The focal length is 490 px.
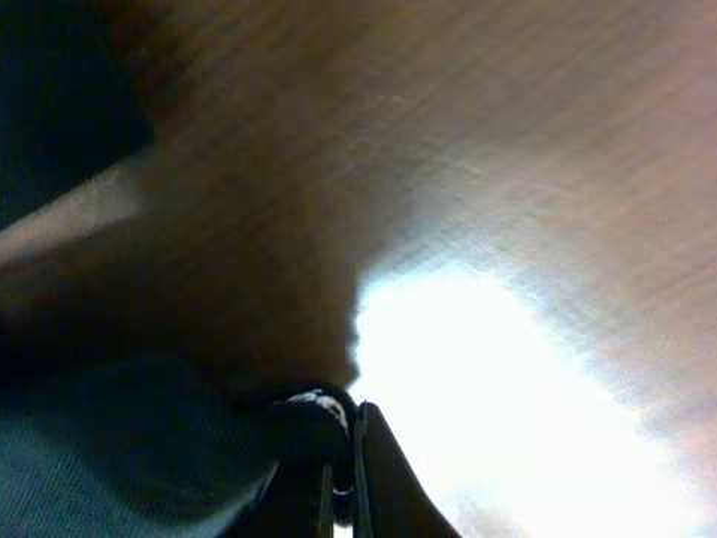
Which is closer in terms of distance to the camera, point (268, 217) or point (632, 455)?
point (268, 217)

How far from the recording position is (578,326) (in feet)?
0.393

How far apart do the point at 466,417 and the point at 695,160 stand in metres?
0.080

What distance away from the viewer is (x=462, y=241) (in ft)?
0.353

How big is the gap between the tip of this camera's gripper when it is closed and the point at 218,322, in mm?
40

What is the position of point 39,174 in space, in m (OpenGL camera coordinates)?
(-0.053, 0.016, -0.078)

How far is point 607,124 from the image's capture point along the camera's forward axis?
99 mm

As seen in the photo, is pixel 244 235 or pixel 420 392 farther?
pixel 420 392

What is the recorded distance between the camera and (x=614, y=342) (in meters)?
0.123

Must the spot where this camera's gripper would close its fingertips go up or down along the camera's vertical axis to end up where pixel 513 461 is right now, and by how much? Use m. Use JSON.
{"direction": "down", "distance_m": 0.020}

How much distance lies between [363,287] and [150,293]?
48mm

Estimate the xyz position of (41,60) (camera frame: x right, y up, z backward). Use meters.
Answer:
(-0.048, 0.032, -0.071)

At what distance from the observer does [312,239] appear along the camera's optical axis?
105mm

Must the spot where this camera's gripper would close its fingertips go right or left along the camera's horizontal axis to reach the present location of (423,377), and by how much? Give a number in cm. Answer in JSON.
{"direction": "right", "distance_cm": 2.0}

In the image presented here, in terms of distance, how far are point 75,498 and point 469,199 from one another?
9.8 cm

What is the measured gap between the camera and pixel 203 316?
0.111 meters

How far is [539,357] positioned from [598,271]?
26mm

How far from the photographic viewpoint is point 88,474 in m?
0.090

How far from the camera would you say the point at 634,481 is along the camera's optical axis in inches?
5.76

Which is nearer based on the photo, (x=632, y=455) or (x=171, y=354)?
(x=171, y=354)

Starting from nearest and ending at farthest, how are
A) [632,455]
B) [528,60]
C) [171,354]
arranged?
[528,60] → [171,354] → [632,455]

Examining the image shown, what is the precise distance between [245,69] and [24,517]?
96 mm

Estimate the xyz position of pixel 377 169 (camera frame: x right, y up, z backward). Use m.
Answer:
(0.004, 0.020, -0.099)

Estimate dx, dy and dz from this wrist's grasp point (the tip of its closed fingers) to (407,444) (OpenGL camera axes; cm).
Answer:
(1.7, -1.4, -3.8)

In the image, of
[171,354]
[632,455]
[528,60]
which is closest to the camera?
[528,60]

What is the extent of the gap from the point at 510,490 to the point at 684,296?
0.239 ft

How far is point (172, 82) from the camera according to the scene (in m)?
0.089
